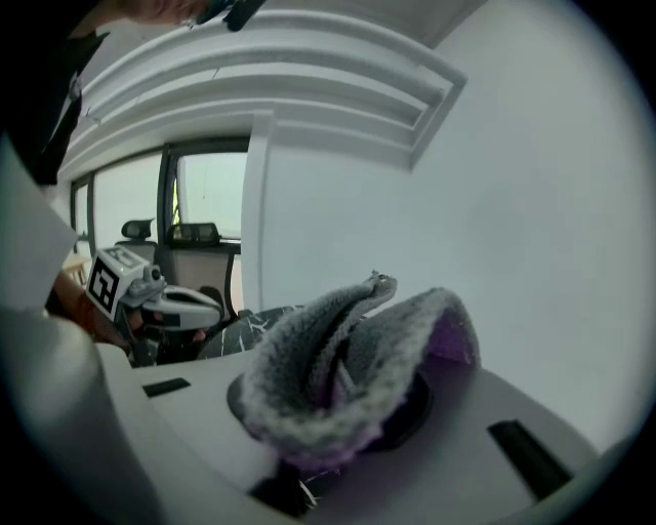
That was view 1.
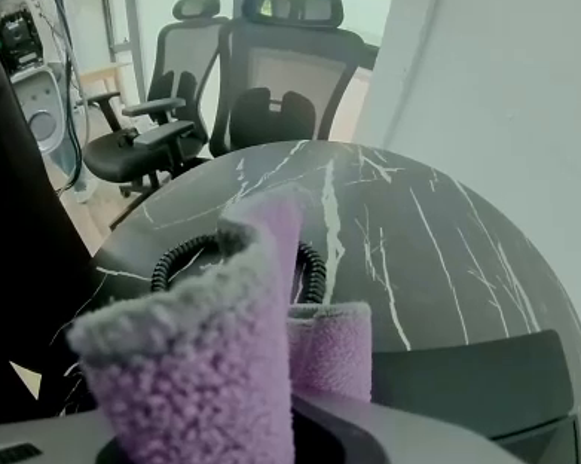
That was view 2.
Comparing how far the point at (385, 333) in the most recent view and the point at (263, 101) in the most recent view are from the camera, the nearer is the point at (385, 333) in the most recent view.
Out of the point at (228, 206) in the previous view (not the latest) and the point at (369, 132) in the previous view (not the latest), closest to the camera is the point at (369, 132) in the previous view (not the latest).
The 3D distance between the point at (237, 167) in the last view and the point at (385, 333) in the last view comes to 27.8 centimeters.
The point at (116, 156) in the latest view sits 77.4 centimeters from the camera.
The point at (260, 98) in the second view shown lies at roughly 81.1 centimeters from the camera.
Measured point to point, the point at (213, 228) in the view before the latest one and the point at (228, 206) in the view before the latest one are 23.3 centimeters apart.
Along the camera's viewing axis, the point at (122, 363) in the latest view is 3.7 centimeters out.
